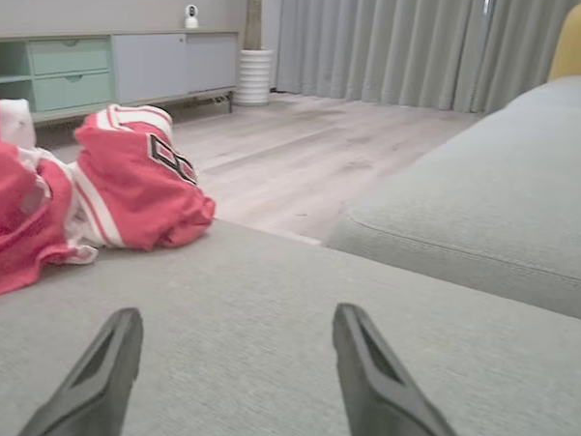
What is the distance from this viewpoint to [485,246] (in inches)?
20.24

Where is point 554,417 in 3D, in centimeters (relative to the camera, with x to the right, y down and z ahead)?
(11.7, 8.8, 21.4)

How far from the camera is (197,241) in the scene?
398 mm

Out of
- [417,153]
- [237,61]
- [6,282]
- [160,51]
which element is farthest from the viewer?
[237,61]

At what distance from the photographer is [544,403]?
0.223m

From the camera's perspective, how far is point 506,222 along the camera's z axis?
21.14 inches

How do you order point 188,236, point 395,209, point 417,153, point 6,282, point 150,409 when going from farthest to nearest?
1. point 417,153
2. point 395,209
3. point 188,236
4. point 6,282
5. point 150,409

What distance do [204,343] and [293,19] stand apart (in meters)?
4.197

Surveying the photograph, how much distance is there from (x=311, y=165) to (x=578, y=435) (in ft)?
6.346

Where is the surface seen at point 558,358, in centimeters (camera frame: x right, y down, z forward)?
(14.3, 7.6, 26.5)

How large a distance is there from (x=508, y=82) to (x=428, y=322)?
11.777ft

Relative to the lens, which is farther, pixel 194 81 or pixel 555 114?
pixel 194 81

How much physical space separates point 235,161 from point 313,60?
228.4cm

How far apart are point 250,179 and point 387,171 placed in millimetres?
577

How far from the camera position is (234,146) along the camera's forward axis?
238.4 centimetres

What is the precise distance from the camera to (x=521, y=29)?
11.067 feet

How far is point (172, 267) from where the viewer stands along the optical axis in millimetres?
339

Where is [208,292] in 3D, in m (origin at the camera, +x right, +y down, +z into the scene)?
(-0.054, 0.048, 0.305)

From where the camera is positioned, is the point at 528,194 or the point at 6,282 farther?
the point at 528,194

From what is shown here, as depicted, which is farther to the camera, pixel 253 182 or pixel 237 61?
pixel 237 61

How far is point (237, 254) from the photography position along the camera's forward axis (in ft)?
1.239

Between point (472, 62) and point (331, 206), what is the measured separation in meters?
2.437

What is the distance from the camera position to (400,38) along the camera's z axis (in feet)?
12.254
